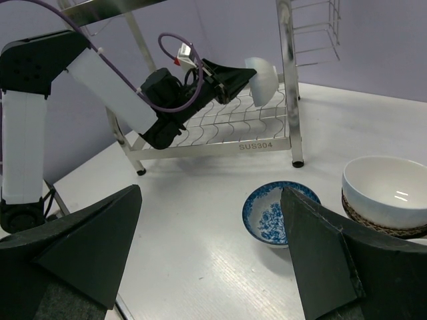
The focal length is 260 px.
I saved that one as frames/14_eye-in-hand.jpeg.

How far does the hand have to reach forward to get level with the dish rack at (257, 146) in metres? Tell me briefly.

Still 0.266 m.

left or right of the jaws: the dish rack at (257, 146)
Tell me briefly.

It's right for the dish rack at (257, 146).

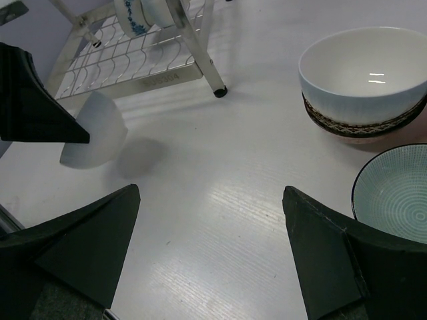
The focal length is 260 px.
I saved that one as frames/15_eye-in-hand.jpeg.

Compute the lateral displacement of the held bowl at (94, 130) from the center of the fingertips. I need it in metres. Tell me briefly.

I'd say 0.158 m to the left.

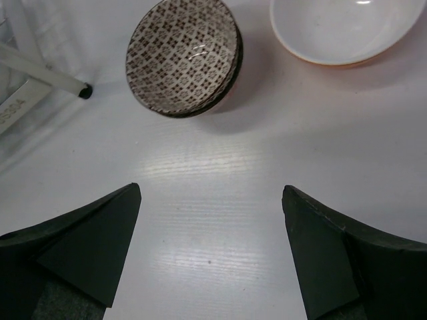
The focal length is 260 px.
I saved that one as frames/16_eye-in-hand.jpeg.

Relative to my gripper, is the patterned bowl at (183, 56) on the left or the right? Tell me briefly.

My answer: left.

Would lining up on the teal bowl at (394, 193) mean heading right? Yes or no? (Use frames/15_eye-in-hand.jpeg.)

yes

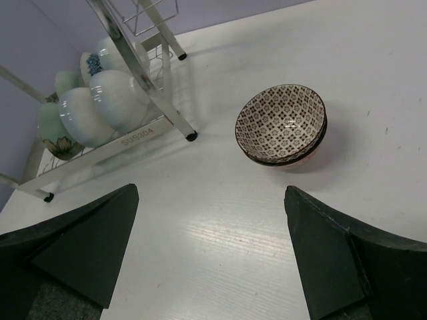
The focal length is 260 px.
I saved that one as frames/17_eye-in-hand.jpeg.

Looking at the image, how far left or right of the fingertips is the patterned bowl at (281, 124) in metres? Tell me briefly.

My estimate is 0.096 m to the right.

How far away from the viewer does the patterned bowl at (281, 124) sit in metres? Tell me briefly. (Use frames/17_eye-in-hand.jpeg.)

0.387 m or so.

